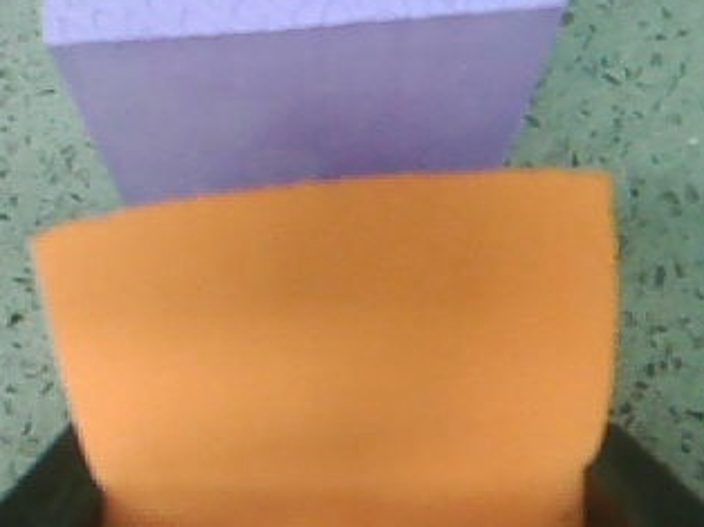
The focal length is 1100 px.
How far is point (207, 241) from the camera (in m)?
0.10
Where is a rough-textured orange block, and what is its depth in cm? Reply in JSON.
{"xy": [337, 384], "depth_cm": 10.1}
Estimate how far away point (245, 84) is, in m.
0.14
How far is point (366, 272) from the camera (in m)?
0.10
